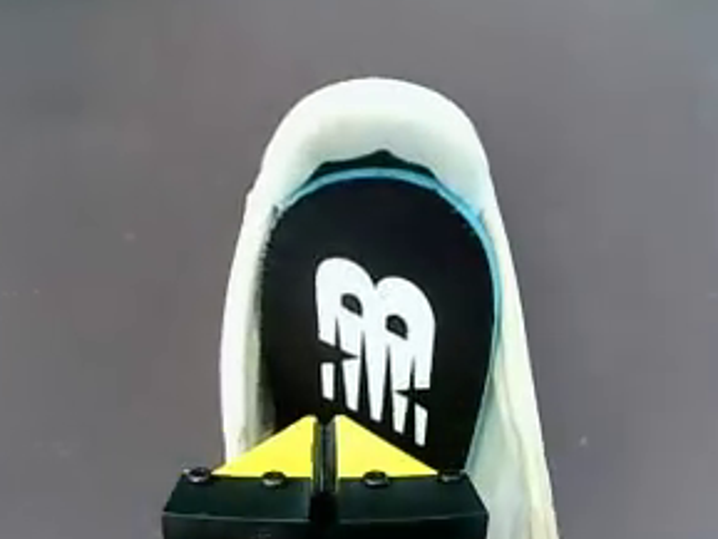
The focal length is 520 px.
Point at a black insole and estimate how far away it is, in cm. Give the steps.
Pixel: (376, 314)
Edges: (262, 320), (493, 320)
Size in pixels = 493 - 262 = 231 px
Real size ≈ 5.5 cm
Distance = focal length * real size / size in pixels = 520 * 5.5 / 231 = 12.4 cm
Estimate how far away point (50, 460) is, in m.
0.196
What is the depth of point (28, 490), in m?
0.193
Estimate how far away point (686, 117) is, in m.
0.224
